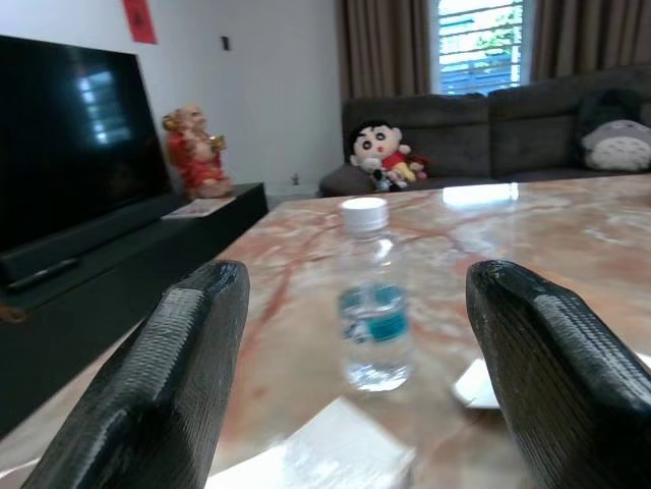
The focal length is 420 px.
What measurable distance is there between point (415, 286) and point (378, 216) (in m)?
0.19

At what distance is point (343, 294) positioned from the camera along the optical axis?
0.29 meters

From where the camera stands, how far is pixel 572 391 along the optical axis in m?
0.06

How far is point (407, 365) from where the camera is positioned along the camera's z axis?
0.981 ft

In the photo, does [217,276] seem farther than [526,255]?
No

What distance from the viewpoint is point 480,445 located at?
239mm

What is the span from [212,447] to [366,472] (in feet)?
0.51

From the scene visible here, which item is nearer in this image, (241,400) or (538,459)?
(538,459)

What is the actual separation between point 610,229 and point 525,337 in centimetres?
56.9

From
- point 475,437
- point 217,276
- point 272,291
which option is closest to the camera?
point 217,276

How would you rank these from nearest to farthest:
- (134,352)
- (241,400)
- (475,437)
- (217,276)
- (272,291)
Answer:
(134,352)
(217,276)
(475,437)
(241,400)
(272,291)

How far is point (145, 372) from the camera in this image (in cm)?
5.8

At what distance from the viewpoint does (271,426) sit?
0.913ft

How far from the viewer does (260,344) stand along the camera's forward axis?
0.38 metres

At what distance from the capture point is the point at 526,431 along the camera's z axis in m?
0.07

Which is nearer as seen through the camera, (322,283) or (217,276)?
(217,276)

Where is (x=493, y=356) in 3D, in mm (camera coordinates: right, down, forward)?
(35, 24, 88)

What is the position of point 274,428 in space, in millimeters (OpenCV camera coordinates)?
(-38, 124, 276)

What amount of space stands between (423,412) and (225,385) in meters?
0.22

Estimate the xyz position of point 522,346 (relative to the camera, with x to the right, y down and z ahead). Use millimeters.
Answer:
(34, 18, 73)

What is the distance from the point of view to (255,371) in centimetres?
34.0

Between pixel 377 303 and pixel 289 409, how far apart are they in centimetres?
10.0

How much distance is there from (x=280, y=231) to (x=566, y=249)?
0.43 metres
